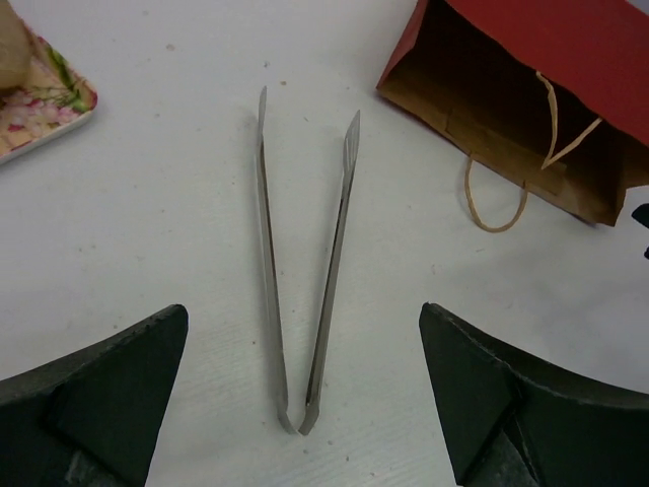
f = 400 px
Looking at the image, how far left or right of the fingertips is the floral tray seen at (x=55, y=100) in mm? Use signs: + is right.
-202
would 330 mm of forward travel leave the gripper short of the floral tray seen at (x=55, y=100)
No.
